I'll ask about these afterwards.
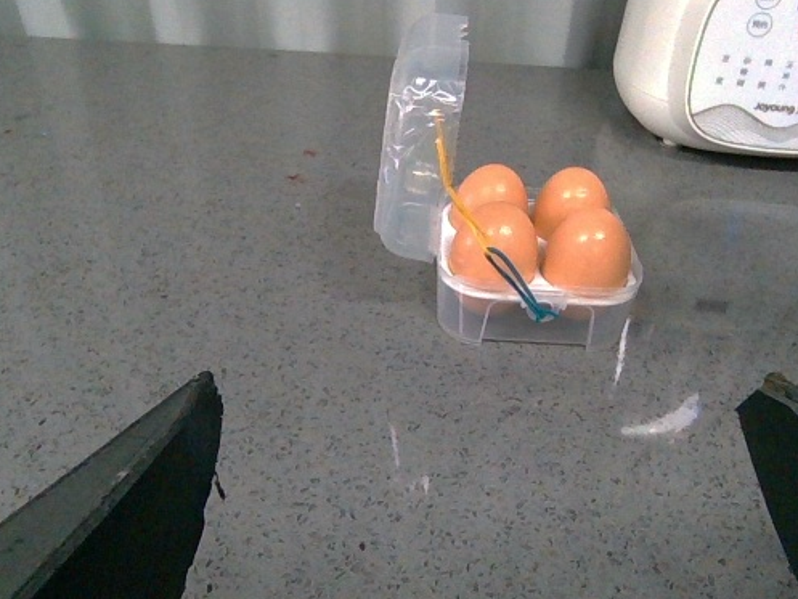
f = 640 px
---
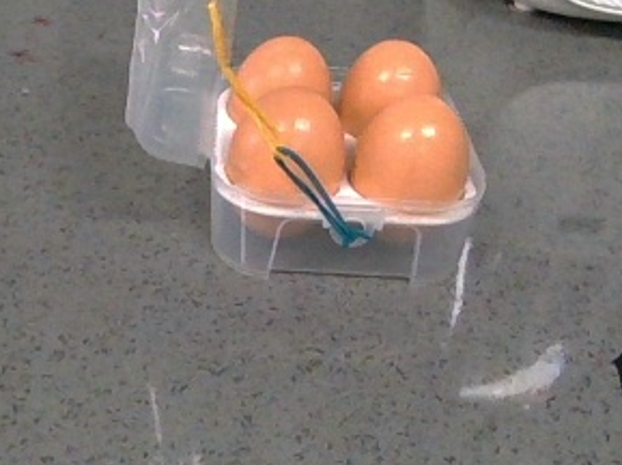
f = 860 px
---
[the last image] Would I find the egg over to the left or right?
right
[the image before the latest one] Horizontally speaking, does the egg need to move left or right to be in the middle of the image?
left
